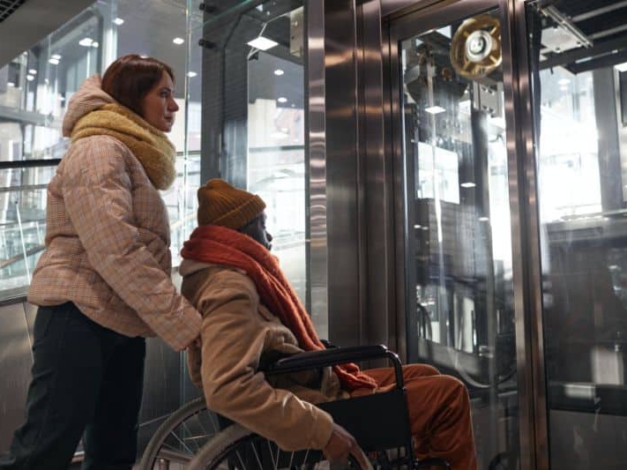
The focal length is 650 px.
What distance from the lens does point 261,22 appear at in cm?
319

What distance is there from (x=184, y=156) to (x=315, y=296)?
1.03 m

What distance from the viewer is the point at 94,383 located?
1624 mm

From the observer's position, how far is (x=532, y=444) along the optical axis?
253cm

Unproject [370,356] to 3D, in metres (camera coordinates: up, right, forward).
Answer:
(-0.29, 0.14, 1.57)

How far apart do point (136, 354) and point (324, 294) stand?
1.16 m

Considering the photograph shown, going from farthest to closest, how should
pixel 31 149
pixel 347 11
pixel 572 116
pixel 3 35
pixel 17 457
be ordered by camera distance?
pixel 31 149
pixel 3 35
pixel 347 11
pixel 572 116
pixel 17 457

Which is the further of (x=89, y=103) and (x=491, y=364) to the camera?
(x=491, y=364)

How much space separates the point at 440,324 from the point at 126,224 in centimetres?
169

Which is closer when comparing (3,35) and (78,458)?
(78,458)

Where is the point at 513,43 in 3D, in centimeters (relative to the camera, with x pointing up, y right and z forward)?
(80, 84, 273)

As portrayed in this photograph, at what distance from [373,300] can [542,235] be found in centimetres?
82

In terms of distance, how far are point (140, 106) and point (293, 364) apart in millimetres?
877

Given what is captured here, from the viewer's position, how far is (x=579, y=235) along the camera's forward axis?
8.23 ft

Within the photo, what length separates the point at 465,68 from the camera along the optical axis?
9.55 feet

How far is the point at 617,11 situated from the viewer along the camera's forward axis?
2513 mm

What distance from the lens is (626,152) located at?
2.45 metres

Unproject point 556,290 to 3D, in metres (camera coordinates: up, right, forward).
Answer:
(-0.22, 0.95, 2.54)

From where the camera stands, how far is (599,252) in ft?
8.11

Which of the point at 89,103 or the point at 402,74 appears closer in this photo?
the point at 89,103

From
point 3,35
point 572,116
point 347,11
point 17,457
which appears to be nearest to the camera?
point 17,457

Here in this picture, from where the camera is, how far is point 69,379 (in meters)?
1.56

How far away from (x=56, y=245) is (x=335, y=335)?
1.44 meters
